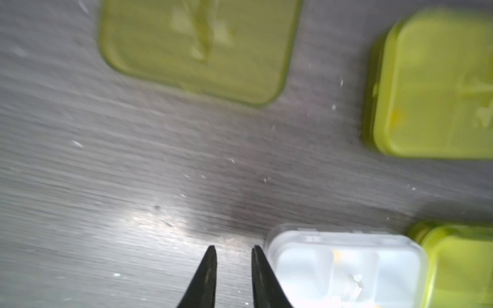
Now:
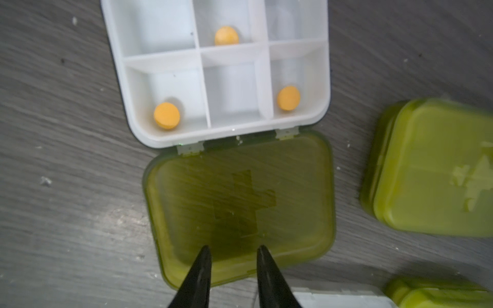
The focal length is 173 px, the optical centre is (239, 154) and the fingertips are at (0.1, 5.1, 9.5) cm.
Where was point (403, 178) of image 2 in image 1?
[401, 103]
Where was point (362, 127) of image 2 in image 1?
[353, 61]
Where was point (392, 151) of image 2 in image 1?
[386, 77]
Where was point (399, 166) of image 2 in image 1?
[394, 92]
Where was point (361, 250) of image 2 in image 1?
[372, 192]
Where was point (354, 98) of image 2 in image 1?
[341, 33]
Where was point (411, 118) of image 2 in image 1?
[400, 38]
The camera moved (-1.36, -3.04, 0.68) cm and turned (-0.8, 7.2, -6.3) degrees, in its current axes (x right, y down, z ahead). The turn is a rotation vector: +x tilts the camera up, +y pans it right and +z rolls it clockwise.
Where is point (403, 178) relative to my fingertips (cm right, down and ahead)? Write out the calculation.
In image 1: (401, 103)
Lens distortion: small, but non-square pixels can throw off triangulation
Depth by eye ~ 9.7 cm
Right of the camera ~ 9.3 cm
Down from the camera ~ 1.2 cm
From the fingertips = (right, down, depth) - fingertips = (9.3, 1.2, 9.7) - (0.1, 5.1, 9.5) = (9.2, -3.9, 0.2) cm
Is that point where the fingertips would close? no
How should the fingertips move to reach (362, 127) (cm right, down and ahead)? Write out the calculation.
In image 1: (353, 61)
Lens distortion: small, but non-square pixels can throw off triangulation
Depth by eye ~ 10.4 cm
Right of the camera = (x - centre x) * depth / focal length = (362 - 239) * 10.4 / 173 = 7.4 cm
Down from the camera = (y - centre y) * depth / focal length = (127 - 154) * 10.4 / 173 = -1.6 cm
From the fingertips = (right, down, depth) - fingertips = (7.4, -1.6, 10.4) - (0.1, 5.1, 9.5) = (7.3, -6.7, 0.9) cm
Is that point where the fingertips would close? no
